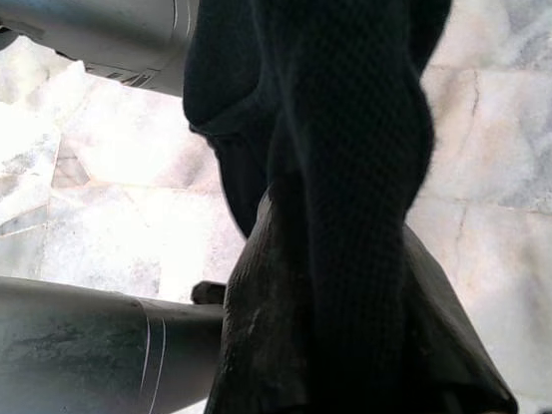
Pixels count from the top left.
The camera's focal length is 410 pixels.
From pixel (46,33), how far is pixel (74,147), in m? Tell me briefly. The straight-line distance between pixel (46,33) and pixel (74,147) is 0.737 meters.
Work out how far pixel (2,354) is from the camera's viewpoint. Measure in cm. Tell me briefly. From where the picture was taken, pixel (2,354) is about 19.3 centimeters away.
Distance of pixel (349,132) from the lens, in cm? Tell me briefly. Relative to the camera, pixel (349,132) sits at a depth of 7.6 centimeters.
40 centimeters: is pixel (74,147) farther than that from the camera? Yep
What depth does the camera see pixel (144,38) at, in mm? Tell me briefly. Pixel (144,38) is at a depth of 269 millimeters.
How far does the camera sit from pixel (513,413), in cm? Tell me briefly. In this image, the depth of pixel (513,413) is roughly 7.4 centimeters.
